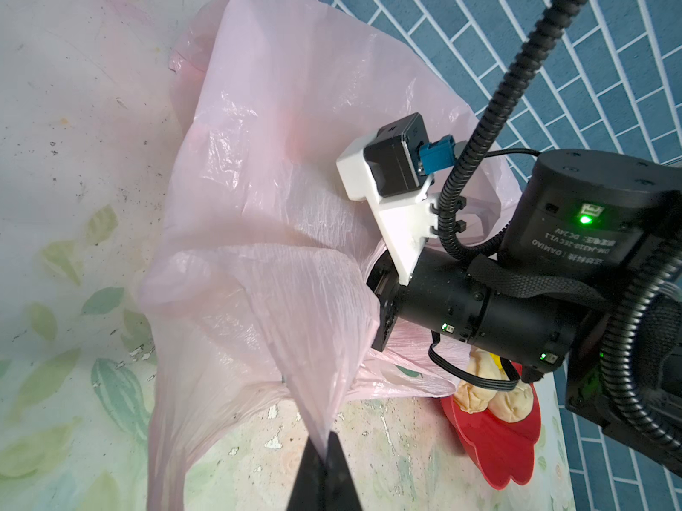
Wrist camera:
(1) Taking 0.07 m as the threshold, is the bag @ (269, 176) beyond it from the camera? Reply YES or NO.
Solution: YES
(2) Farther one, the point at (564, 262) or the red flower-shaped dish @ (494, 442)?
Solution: The red flower-shaped dish @ (494, 442)
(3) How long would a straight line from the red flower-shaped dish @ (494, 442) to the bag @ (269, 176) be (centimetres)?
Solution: Roughly 46.1 cm
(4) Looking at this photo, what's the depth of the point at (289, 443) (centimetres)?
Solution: Roughly 24.1 cm
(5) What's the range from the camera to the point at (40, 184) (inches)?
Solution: Roughly 7.4 in
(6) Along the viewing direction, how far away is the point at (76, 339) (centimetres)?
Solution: Roughly 17.4 cm
